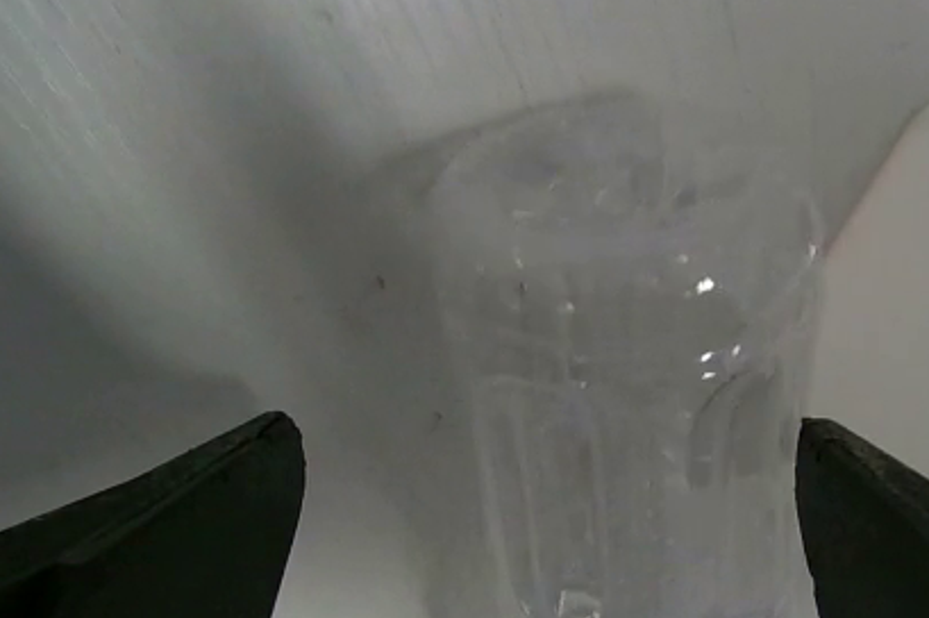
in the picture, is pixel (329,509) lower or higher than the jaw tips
Lower
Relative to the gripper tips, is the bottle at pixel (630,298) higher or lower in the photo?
Higher
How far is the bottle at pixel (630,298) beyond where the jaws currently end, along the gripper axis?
0.033 m
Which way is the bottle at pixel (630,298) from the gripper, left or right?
Right
